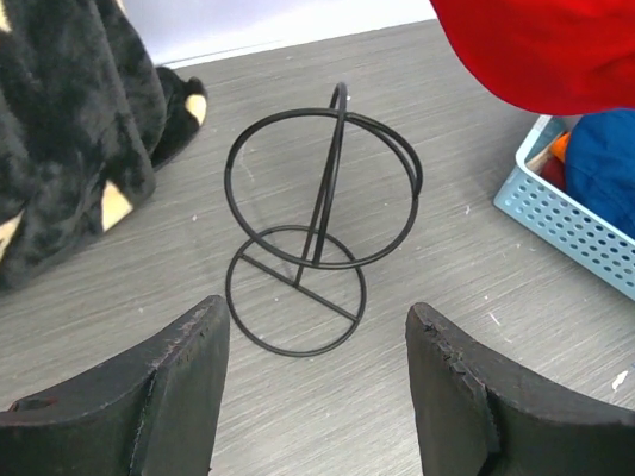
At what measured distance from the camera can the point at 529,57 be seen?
0.250m

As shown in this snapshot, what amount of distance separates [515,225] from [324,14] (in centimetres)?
37.7

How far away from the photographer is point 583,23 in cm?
21.9

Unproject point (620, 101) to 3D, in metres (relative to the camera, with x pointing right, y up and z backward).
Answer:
(0.144, 0.065, -0.244)

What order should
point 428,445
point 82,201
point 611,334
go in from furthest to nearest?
point 611,334
point 82,201
point 428,445

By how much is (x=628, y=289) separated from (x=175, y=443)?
0.624 metres

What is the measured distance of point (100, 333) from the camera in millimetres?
471

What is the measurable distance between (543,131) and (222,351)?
55.4 cm

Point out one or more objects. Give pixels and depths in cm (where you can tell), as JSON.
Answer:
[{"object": "basket", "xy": [628, 265], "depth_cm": 55.7}, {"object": "red hat", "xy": [616, 22], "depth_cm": 20.9}, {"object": "wire stand", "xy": [319, 229]}]

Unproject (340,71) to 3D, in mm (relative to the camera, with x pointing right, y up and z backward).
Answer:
(30, 220, -687)

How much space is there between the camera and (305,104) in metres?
0.651

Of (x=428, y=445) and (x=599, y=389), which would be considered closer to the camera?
(x=428, y=445)

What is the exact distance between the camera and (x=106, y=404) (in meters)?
0.071

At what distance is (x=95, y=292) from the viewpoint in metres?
0.489

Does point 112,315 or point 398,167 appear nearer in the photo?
point 112,315

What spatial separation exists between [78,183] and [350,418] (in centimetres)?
31.1

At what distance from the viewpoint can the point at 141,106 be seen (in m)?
0.494

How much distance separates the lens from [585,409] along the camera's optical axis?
0.068 metres
